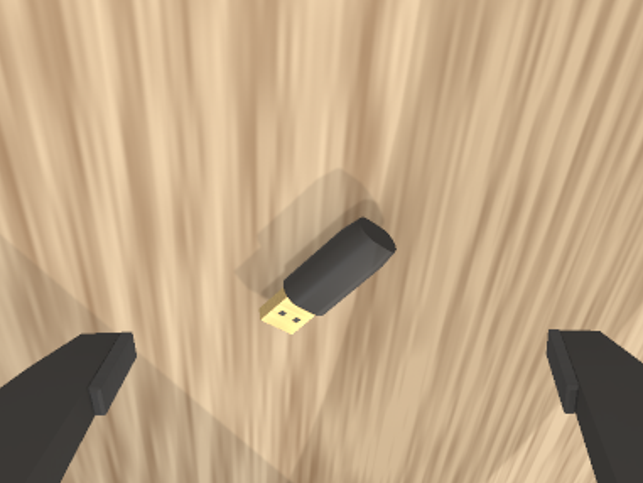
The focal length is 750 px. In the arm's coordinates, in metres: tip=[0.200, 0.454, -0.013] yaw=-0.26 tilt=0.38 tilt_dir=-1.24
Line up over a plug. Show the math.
Plug: at (329, 276)
Going straight down, the gripper lands at: (291, 108)
Offset right in the image: about 0.004 m
Offset up in the image: about -0.047 m
Image right, in the arm's axes = (cos(yaw), sin(yaw)) = (cos(-0.26), sin(-0.26)) = (0.966, -0.257)
Image up, in the arm's axes = (-sin(yaw), cos(yaw)) = (0.257, 0.966)
Move = offset right * image right + offset up * image up = 0.004 * (0.966, -0.257) + (-0.047) * (0.257, 0.966) = (-0.008, -0.046) m
Goal = tip + move = (0.200, 0.454) + (-0.008, -0.046) = (0.192, 0.408) m
Distance to move = sqrt((-0.008)^2 + (-0.046)^2) = 0.047 m
Already lined up (within 0.02 m)? 0.047 >= 0.02, so no
